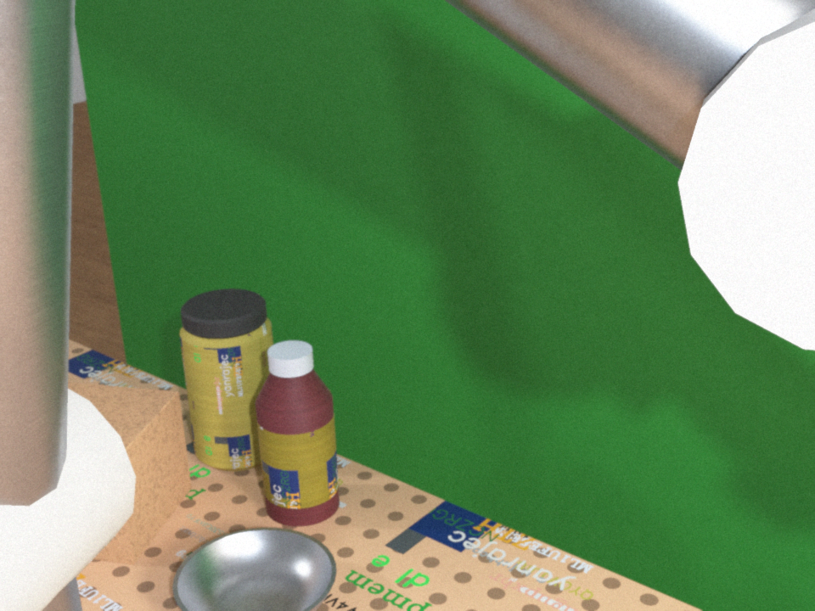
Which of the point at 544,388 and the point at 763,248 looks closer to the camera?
the point at 763,248

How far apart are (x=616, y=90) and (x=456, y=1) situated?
0.06m

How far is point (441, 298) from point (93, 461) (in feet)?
1.50

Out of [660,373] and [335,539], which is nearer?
[335,539]

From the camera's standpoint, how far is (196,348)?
0.77m

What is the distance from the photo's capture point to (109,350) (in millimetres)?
2900

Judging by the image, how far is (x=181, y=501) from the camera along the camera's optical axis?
2.537ft

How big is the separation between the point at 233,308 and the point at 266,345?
37 millimetres

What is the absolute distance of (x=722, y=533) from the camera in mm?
796

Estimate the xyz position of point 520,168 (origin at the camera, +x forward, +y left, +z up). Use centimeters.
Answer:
(80.4, -8.6, 10.4)

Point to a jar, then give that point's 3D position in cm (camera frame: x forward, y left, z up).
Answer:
[225, 374], at (77.1, 13.2, -5.0)

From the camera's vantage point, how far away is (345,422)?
40.84 inches

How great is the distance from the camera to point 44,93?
1.227 ft

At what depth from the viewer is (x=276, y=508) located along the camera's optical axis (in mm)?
742

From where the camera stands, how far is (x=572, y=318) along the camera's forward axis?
81.9 centimetres

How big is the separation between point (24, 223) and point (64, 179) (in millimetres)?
26

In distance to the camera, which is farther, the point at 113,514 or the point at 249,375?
the point at 249,375

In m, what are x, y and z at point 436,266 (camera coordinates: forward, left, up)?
(0.893, -0.025, 0.032)
